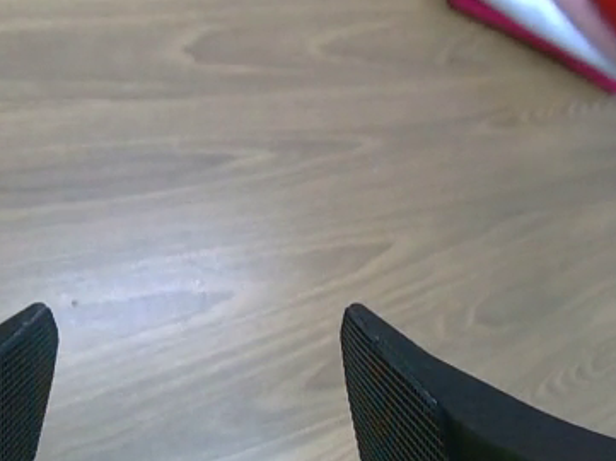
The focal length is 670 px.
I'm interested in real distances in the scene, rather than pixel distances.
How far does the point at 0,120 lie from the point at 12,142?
1.3 centimetres

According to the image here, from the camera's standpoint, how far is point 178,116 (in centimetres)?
38.9

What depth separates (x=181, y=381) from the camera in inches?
13.74

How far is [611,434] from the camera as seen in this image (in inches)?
22.04

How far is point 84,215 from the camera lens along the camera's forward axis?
0.339 m

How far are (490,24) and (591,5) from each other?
0.079 m

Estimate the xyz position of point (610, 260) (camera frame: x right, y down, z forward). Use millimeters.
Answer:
(263, 26, 623)

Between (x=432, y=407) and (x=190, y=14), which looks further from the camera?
(x=190, y=14)

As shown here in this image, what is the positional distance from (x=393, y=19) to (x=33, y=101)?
300 mm

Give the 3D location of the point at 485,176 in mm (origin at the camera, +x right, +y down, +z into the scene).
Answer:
(138, -42, 547)

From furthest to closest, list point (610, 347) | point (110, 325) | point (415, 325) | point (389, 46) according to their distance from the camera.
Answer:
point (610, 347) > point (389, 46) > point (415, 325) > point (110, 325)

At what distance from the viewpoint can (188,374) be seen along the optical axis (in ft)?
1.155

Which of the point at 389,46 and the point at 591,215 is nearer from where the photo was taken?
the point at 389,46

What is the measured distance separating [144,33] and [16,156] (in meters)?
0.114

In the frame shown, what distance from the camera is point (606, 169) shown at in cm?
65.9

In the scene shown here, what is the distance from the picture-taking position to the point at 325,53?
18.73 inches

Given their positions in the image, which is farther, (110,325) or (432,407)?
(110,325)

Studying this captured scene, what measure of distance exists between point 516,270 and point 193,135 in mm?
286

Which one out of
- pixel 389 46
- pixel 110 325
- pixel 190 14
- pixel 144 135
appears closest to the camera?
pixel 110 325

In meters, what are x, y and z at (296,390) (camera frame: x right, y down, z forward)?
(-0.008, 0.093, 0.391)

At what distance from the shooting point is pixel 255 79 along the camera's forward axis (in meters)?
0.432

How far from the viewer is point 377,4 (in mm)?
524

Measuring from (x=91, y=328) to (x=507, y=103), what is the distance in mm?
415
